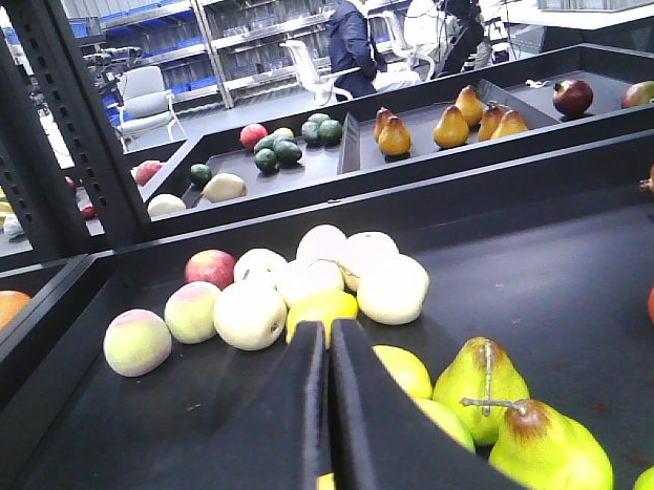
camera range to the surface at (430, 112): 145.8 cm
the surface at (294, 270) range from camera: 65.5 cm
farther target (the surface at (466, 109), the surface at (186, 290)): the surface at (466, 109)
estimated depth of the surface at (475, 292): 63.2 cm
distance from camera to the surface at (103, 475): 50.9 cm
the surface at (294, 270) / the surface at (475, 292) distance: 22.2 cm
